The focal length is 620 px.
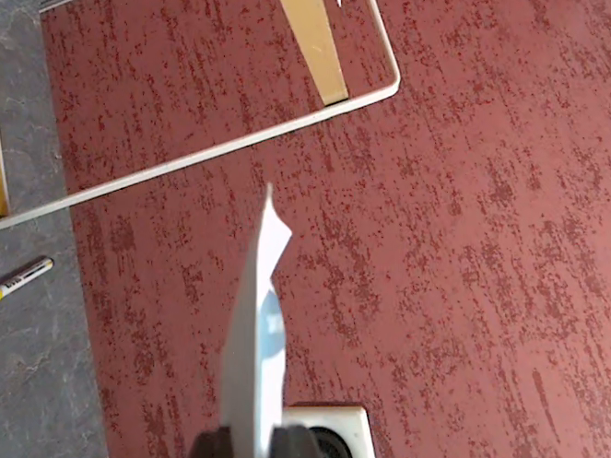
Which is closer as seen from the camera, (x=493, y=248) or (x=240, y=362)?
(x=240, y=362)

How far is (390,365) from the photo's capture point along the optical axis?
0.711 metres

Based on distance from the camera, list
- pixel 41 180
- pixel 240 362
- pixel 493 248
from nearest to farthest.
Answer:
pixel 240 362, pixel 41 180, pixel 493 248

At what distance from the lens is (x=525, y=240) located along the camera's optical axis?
70.2cm

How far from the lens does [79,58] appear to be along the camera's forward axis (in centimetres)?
79.4

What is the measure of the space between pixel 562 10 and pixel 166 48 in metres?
0.483

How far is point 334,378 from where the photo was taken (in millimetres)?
718

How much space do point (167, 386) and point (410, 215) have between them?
0.331 metres

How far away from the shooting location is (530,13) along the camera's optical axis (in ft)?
2.352

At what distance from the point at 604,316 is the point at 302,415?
1.841 ft

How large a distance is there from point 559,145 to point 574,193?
5.0cm

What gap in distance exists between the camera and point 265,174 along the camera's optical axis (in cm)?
74.5

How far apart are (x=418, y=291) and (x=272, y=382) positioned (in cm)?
63.1

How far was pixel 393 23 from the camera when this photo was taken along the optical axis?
0.738 meters

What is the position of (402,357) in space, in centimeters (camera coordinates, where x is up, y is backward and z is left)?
(-12.1, -71.0, -10.0)

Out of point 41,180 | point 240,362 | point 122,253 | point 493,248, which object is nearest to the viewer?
point 240,362

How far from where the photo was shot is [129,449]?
740 millimetres

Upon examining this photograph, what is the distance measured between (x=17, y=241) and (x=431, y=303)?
0.432 metres

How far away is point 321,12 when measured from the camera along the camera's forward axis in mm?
199

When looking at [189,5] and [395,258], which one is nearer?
[395,258]

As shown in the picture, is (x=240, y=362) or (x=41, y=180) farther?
(x=41, y=180)

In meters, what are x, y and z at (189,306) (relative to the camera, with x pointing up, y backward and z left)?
(-0.080, -0.746, 0.138)

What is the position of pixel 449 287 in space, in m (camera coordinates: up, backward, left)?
(-0.053, -0.709, -0.152)
